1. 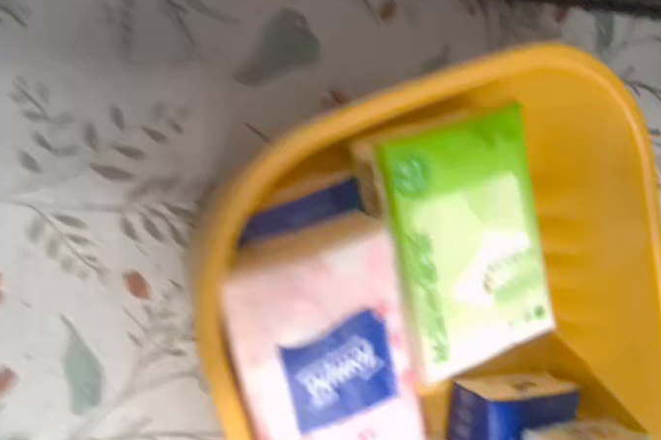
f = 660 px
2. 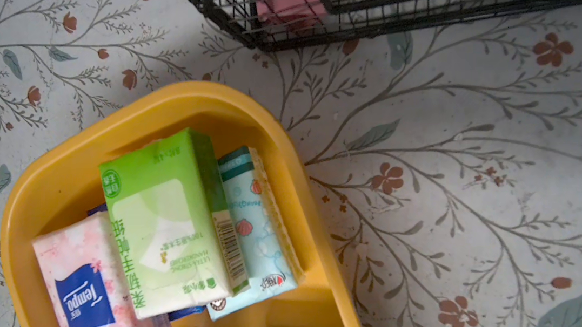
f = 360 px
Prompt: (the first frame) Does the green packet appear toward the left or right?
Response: right

